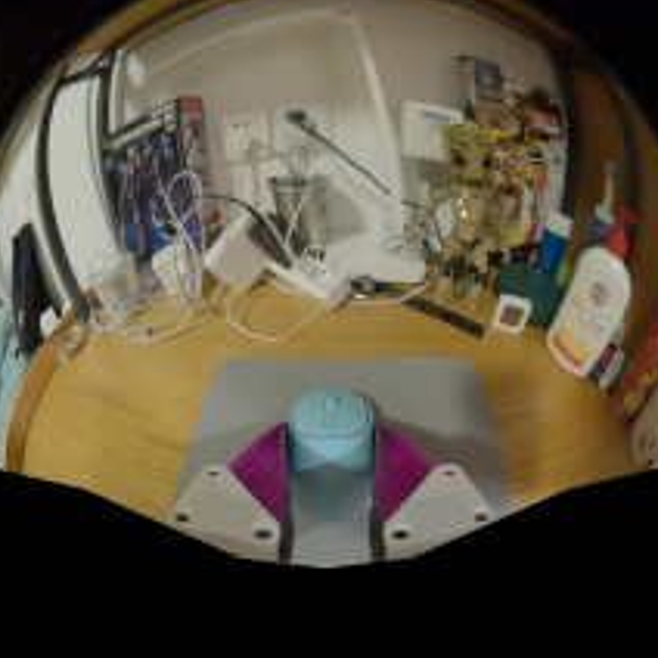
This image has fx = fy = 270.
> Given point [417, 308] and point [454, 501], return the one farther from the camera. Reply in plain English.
Given point [417, 308] and point [454, 501], the farther one from the lens is point [417, 308].
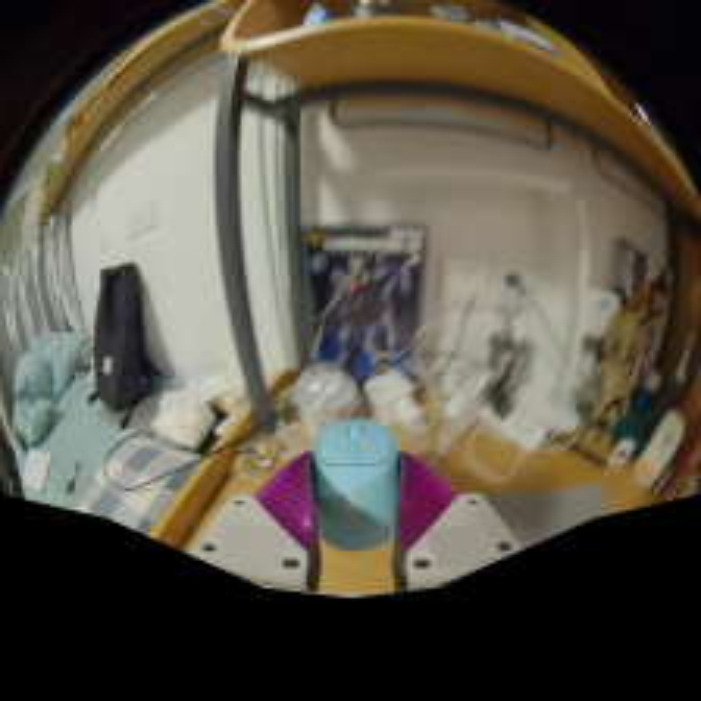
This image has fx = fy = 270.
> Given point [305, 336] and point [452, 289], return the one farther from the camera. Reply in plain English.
Given point [305, 336] and point [452, 289], the farther one from the lens is point [305, 336].
